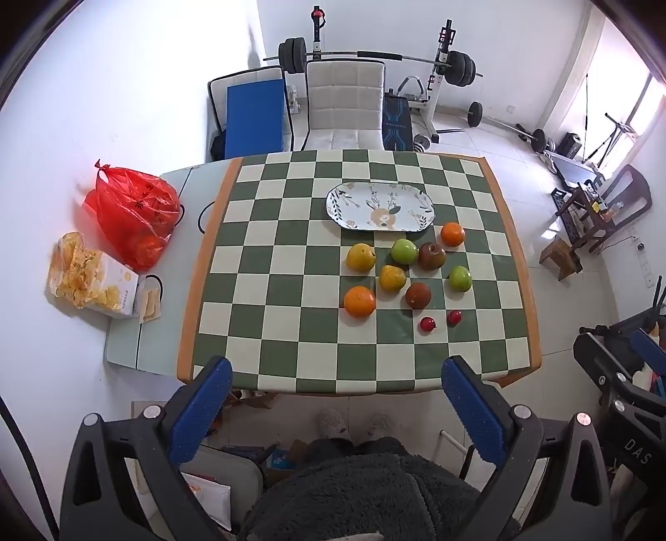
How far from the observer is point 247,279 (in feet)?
1.84

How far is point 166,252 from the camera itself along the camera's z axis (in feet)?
1.96

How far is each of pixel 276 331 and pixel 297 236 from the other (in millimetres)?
229

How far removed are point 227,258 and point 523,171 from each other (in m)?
2.53

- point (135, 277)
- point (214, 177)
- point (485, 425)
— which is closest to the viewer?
point (485, 425)

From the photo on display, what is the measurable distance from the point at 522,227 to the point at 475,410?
1.99 meters

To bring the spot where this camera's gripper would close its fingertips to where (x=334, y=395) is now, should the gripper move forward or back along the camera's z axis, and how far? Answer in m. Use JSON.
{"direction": "forward", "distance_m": 0.355}

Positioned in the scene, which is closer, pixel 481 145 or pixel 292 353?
pixel 292 353

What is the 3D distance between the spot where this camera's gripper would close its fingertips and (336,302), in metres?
0.41

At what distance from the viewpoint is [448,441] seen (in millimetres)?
981

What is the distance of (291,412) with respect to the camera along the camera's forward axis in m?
1.07

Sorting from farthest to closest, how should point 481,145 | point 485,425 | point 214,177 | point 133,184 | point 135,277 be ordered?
1. point 481,145
2. point 214,177
3. point 135,277
4. point 133,184
5. point 485,425

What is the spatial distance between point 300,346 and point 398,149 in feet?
5.18

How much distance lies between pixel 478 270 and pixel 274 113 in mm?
1089

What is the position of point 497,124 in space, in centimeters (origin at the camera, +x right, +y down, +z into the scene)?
(179.4, -175.5, 200.1)

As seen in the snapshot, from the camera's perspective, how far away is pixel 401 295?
1.773 ft

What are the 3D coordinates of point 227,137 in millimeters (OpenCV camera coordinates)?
(-522, -704, 1013)

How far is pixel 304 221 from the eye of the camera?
24.34 inches

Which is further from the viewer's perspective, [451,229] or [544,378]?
[544,378]

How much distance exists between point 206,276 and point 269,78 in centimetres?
103.9

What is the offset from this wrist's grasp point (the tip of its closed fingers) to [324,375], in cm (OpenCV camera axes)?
(-2.2, 14.7, 34.9)

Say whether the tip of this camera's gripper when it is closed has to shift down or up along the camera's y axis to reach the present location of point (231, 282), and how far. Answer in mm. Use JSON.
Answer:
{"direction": "up", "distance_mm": 36}

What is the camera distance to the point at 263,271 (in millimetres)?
567

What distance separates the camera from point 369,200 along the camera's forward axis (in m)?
0.63

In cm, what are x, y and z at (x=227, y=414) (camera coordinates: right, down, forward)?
(-53.6, 65.2, 105.9)

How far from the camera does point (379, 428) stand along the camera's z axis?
3.196ft

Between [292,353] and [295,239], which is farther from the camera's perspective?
[295,239]
